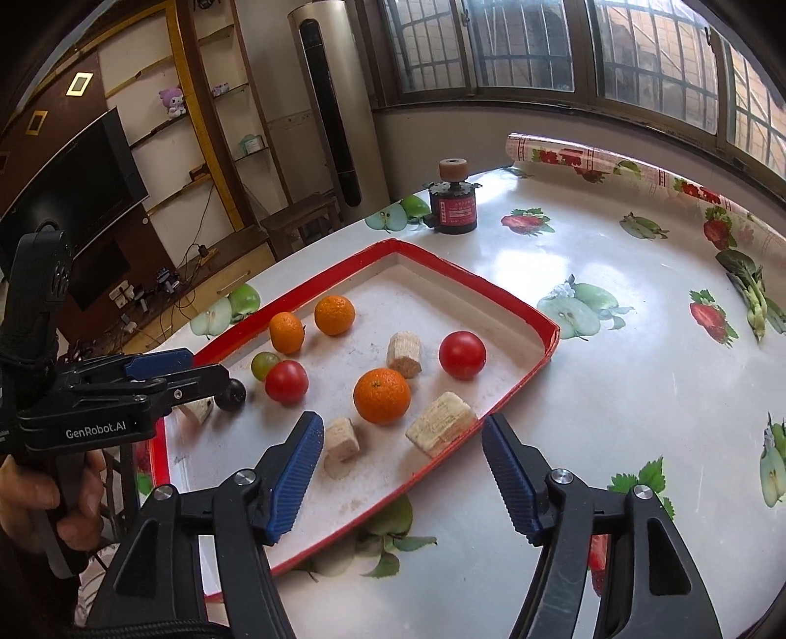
the small round orange at pixel (380, 395), width
Answer:
About 3.5 centimeters
Find the true width of the round red tomato at pixel (462, 351).
Answer:
About 3.2 centimeters
Which lies at a shorter distance from the camera: the banana chunk at pixel (448, 416) or the round red tomato at pixel (462, 351)?
Answer:
The banana chunk
What's the camera depth reading for the small round orange at pixel (380, 395)?
Answer:
About 17.7 centimeters
